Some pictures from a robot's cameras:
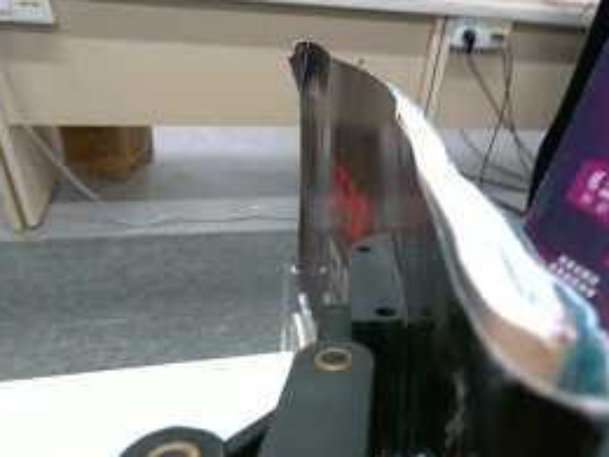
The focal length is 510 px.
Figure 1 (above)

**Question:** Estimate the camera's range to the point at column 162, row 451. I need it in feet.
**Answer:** 0.2

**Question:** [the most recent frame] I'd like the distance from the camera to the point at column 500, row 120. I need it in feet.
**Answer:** 5.2

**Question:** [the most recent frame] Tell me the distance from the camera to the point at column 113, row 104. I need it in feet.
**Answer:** 4.7

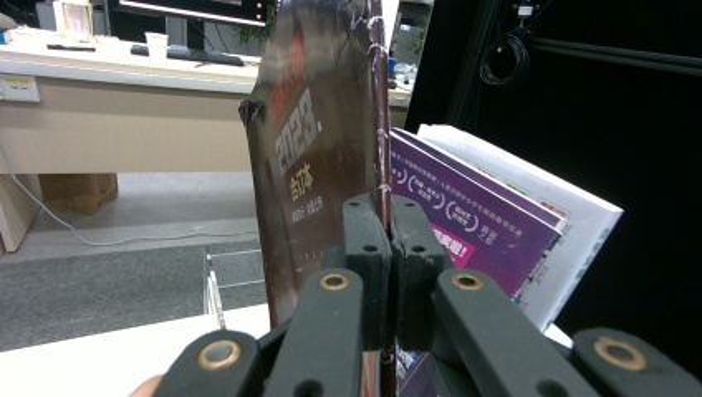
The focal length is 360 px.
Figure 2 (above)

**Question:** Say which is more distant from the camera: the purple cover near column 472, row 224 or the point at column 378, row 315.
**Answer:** purple cover near column 472, row 224

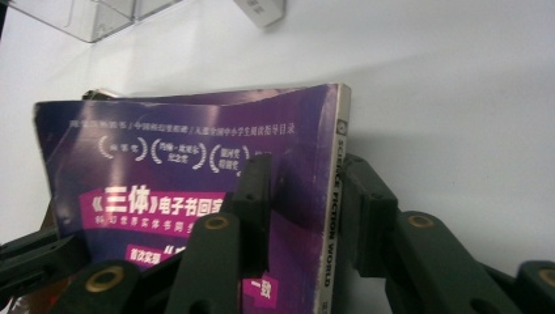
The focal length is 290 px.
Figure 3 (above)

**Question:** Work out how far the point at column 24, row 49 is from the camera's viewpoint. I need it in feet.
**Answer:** 1.3

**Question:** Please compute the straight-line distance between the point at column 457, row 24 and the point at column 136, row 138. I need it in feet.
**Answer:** 0.5

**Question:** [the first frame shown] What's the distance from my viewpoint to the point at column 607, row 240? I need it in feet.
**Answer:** 0.7

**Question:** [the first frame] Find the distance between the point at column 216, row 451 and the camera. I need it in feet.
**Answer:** 0.2

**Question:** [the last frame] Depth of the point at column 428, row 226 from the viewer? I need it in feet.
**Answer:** 0.2

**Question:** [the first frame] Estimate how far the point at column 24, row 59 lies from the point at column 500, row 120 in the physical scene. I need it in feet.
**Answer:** 4.4

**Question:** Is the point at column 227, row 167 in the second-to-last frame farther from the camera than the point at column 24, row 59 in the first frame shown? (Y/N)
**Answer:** Y

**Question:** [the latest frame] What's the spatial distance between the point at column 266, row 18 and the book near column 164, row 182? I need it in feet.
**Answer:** 0.4

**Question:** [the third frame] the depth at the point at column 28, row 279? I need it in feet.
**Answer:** 0.5

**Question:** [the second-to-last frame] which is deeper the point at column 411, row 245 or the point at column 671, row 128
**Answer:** point at column 671, row 128

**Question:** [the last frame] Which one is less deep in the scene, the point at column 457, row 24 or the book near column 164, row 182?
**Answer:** point at column 457, row 24

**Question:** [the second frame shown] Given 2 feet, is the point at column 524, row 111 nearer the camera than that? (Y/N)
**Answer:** N

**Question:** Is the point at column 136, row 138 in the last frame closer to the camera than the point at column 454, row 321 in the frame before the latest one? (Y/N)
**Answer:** N

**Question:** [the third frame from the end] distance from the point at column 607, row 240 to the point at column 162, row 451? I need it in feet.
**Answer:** 0.8

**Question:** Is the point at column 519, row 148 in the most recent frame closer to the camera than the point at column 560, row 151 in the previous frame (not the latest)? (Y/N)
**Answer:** Y

